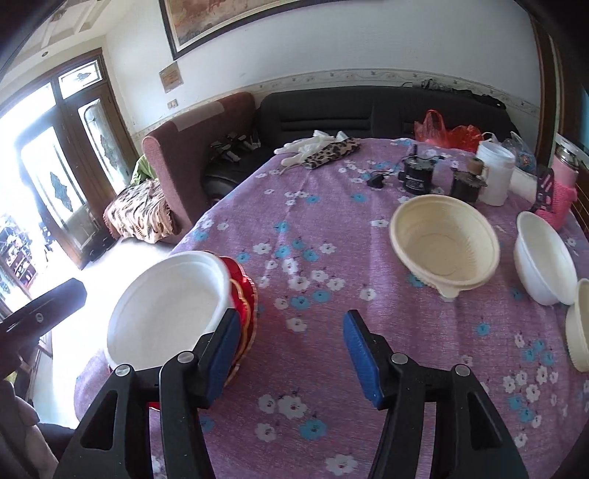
Less than 78 cm between the lens and the spot at pixel (443,154)? Write 1 for yes and 0 for no.
1

What is the distance between the camera and the spot at pixel (399,136)? Use centimeters. Digits only.
109.4

Range to the spot at pixel (466,147)? Use centimeters. Digits only.
78.7

Give me the range from the camera to the spot at pixel (343,88). Use centimeters. Digits only.
118.3

I need to know if the spot at pixel (447,170) is closer than 30 cm to the camera. Write 1 for yes and 0 for no.
0

Find the real distance, not the image one, between the spot at pixel (447,170) and the spot at pixel (443,154). Use centimeters. Digits only.
6.8

Please report the distance between the lens and the spot at pixel (142,227). Use centimeters. Digits only.
161.9

Is the camera more than 20 cm away from the spot at pixel (283,245)? Write 1 for yes and 0 for no.
1

